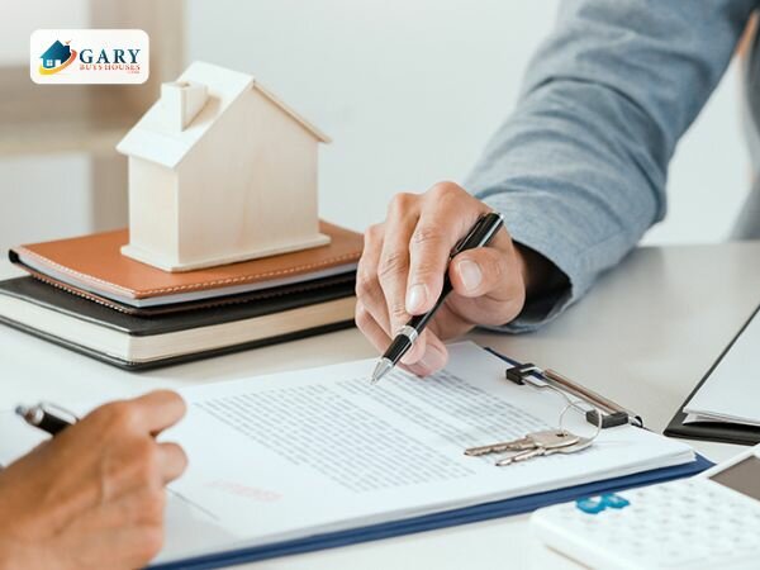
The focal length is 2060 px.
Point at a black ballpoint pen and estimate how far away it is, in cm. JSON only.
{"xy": [423, 319], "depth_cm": 119.6}
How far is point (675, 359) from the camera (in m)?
1.289
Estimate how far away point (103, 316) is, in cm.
124.5
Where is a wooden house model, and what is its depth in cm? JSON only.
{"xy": [221, 174], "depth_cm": 129.7}
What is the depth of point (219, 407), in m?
1.140
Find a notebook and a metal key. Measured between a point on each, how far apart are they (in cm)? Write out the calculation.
Notebook: pixel (166, 288), depth ≈ 124.8 cm
Metal key: pixel (527, 442), depth ≈ 109.5 cm
Offset across the image ≈ 23.4 cm
Depth offset = 124.8 - 109.5 = 15.3 cm
Straight-line distance = sqrt(offset across the image^2 + depth offset^2) = sqrt(23.4^2 + 15.3^2) = 28.0 cm
